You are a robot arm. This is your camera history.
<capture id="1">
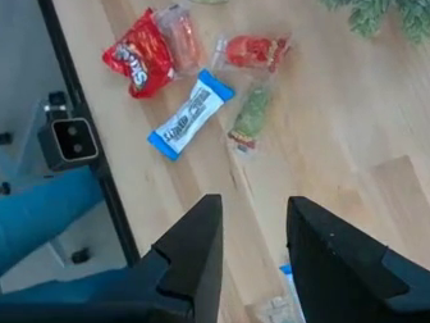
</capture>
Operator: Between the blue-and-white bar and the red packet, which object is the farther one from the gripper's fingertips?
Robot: The red packet.
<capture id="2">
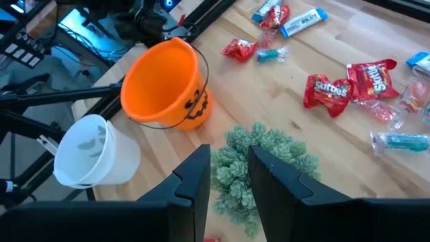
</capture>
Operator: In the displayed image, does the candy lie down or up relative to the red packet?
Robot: Down.
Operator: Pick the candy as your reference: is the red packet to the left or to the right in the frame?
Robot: Left.
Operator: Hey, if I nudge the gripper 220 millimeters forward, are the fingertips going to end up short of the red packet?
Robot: Yes.
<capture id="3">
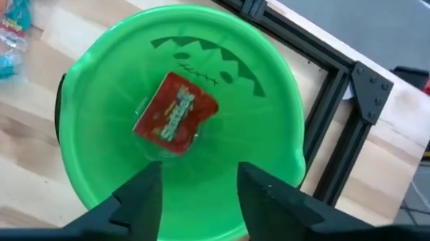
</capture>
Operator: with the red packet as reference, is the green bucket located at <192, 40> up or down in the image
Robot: Up.
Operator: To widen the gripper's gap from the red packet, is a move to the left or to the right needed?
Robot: Right.
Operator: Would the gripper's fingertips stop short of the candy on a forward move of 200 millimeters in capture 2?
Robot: Yes.
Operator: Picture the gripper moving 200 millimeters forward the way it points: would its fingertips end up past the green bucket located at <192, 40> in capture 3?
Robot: Yes.
